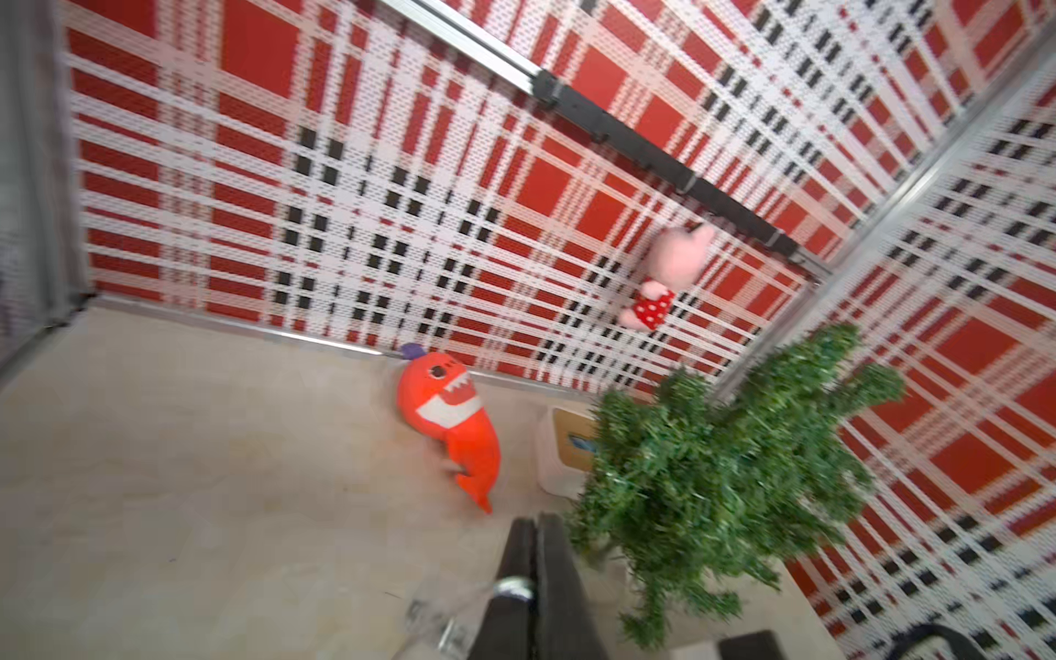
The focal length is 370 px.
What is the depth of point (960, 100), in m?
0.658
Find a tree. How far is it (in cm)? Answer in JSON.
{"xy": [720, 487], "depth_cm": 32.4}
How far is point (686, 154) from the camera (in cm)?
58.9
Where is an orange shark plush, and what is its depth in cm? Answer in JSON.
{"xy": [438, 400], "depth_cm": 49.6}
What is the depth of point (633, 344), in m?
0.847
